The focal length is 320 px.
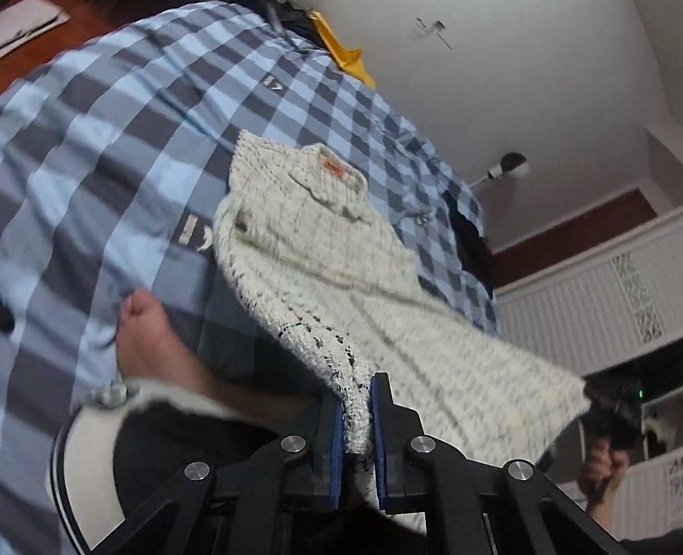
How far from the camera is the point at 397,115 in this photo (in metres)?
1.136

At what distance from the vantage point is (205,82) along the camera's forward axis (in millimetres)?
497

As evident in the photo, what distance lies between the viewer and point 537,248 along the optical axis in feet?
8.765

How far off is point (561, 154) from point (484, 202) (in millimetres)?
910

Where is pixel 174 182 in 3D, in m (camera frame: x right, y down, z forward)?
(-0.234, -0.135, 0.387)

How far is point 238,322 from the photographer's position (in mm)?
384

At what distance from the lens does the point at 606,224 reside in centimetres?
218.8

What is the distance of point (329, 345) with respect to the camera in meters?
0.124

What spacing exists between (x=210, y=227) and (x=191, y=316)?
0.431 ft

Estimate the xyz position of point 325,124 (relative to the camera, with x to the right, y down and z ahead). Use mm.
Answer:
(-46, -403, 766)

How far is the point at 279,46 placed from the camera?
777 millimetres

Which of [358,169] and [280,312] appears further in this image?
[358,169]

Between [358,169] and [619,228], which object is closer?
[358,169]

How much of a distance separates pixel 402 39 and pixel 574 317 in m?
2.293

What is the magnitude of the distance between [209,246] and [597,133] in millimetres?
3132

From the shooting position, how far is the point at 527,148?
222.6 cm

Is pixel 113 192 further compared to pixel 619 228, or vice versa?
pixel 619 228

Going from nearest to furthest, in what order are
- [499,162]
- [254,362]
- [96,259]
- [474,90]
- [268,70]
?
[96,259], [254,362], [268,70], [474,90], [499,162]

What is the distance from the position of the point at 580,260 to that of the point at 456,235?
5.413 ft

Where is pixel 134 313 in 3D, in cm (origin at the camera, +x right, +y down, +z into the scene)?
(-19.9, 3.1, 25.5)

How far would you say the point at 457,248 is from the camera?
1086 millimetres

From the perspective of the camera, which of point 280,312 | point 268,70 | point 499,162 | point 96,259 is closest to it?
point 280,312

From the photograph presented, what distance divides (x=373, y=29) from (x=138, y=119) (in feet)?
6.717
